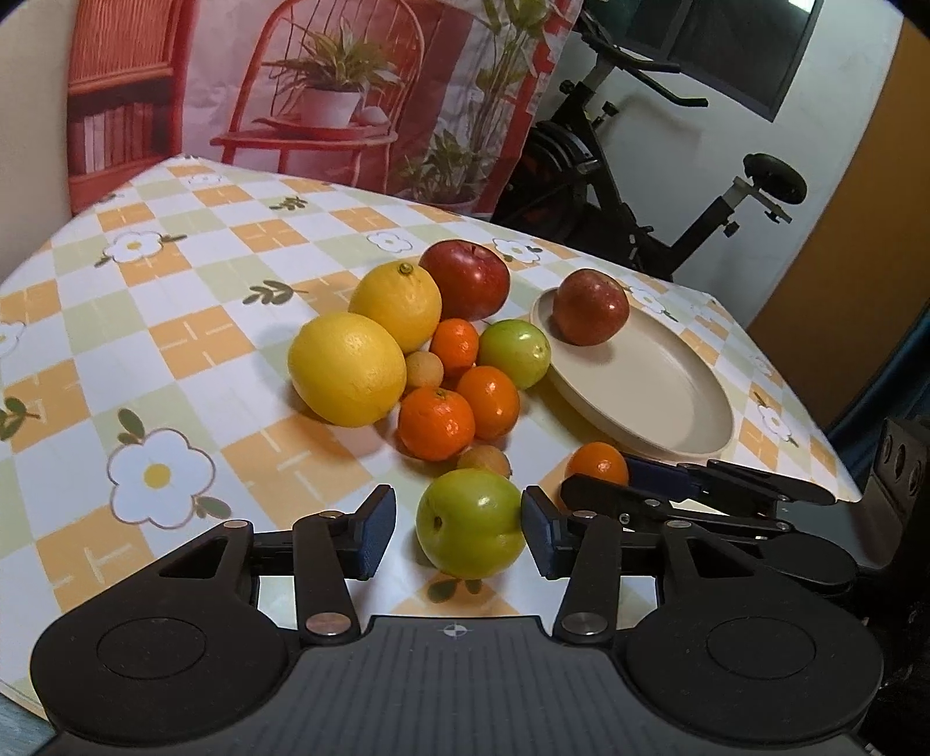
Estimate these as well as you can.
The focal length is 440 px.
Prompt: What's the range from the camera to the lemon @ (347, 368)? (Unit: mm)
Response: Somewhere near 193 mm.

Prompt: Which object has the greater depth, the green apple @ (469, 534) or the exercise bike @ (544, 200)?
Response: The exercise bike.

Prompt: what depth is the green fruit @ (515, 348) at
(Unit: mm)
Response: It's roughly 257 mm from the lens.

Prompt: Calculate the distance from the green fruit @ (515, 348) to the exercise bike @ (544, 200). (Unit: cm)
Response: Around 127.7 cm, point to point.

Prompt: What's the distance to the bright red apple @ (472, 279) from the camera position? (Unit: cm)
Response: It's about 28.5 cm away.

